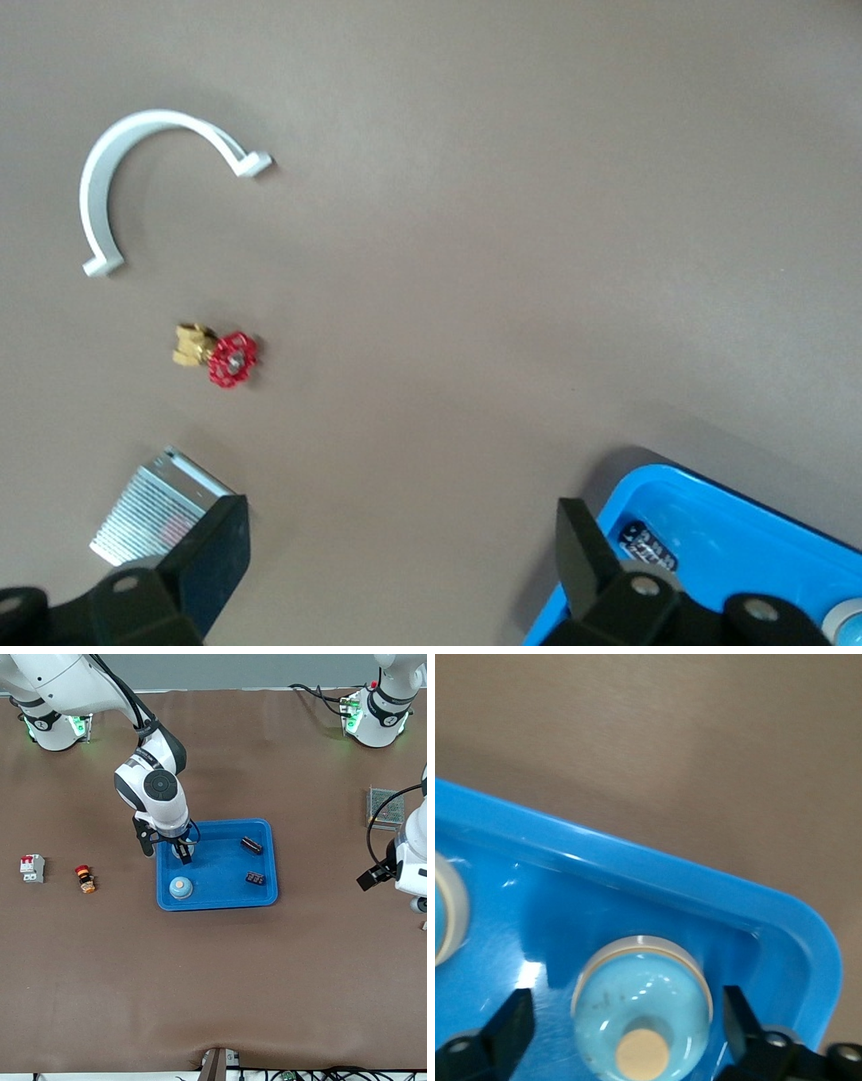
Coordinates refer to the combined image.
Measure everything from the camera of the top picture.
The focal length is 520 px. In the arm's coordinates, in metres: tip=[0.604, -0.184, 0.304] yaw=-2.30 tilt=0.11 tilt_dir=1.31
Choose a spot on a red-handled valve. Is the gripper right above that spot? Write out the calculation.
Red-handled valve: pixel (222, 358)
Spot straight below the gripper: (457, 350)
Error right in the image ~ -0.200 m
Error up in the image ~ 0.000 m
Image right, in the arm's axes = (cos(yaw), sin(yaw)) = (cos(-2.30), sin(-2.30)) = (-0.666, -0.746)
Image up, in the arm's axes = (-sin(yaw), cos(yaw)) = (0.746, -0.666)
Move = error right * image right + error up * image up = -0.200 * (-0.666, -0.746) + 0.000 * (0.746, -0.666) = (0.133, 0.149) m
Target = tip + move = (0.604, -0.184) + (0.133, 0.149) = (0.737, -0.035) m
Distance to move = sqrt(0.133**2 + 0.149**2) = 0.200 m
Lined up (within 0.02 m)? 0.200 >= 0.02, so no
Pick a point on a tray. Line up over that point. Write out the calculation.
Tray: pixel (753, 537)
Spot straight below the gripper: (457, 350)
Error right in the image ~ 0.265 m
Error up in the image ~ -0.170 m
Image right, in the arm's axes = (cos(yaw), sin(yaw)) = (cos(-2.30), sin(-2.30)) = (-0.666, -0.746)
Image up, in the arm's axes = (-sin(yaw), cos(yaw)) = (0.746, -0.666)
Move = error right * image right + error up * image up = 0.265 * (-0.666, -0.746) + (-0.170) * (0.746, -0.666) = (-0.303, -0.084) m
Target = tip + move = (0.604, -0.184) + (-0.303, -0.084) = (0.301, -0.268) m
Distance to move = sqrt((-0.303)**2 + (-0.084)**2) = 0.314 m
Lined up to begin with (within 0.02 m)? 0.314 >= 0.02, so no
